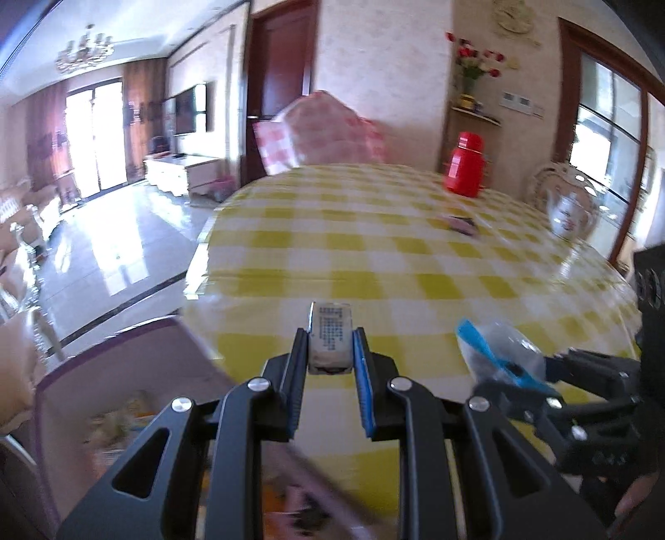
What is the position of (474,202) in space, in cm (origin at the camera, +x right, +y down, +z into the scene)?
(48.2, -23.7, 74.6)

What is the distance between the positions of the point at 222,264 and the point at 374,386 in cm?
29.5

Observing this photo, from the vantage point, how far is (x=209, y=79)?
89.66 inches

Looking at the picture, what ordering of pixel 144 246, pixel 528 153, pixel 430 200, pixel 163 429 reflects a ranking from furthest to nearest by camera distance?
pixel 144 246, pixel 528 153, pixel 430 200, pixel 163 429

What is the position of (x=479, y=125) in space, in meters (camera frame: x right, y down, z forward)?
(0.977, -0.975, 1.279)

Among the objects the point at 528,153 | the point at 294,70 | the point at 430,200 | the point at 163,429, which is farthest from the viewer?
the point at 294,70

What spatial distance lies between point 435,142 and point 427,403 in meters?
1.569

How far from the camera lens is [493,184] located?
1.405 metres

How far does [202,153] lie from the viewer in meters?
2.945

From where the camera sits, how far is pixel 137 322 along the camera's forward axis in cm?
119.9

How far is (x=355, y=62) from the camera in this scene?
1292 millimetres

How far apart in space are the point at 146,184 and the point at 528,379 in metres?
5.108

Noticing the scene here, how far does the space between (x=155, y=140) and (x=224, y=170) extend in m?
2.405

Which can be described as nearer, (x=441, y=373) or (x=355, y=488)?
(x=355, y=488)

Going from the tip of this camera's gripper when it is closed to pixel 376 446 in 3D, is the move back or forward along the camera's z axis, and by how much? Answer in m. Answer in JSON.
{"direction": "forward", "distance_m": 0.020}

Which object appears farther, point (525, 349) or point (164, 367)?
point (164, 367)

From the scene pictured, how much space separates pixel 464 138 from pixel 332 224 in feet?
2.189

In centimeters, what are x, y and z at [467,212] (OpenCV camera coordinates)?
(37.9, -16.8, 63.3)

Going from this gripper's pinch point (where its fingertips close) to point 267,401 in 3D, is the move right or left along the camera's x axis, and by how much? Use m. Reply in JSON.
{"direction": "left", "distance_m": 0.020}

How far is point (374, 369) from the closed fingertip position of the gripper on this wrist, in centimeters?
4.6

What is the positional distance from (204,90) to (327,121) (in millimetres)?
2479

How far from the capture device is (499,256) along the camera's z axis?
42.9cm

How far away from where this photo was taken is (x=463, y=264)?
15.00 inches

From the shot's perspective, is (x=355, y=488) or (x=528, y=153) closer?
(x=355, y=488)

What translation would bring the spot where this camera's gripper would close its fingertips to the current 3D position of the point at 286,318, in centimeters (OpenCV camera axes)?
(-4.5, 1.1, 12.2)

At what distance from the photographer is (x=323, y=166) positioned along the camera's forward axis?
0.909 metres

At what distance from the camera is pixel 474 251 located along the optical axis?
1.410ft
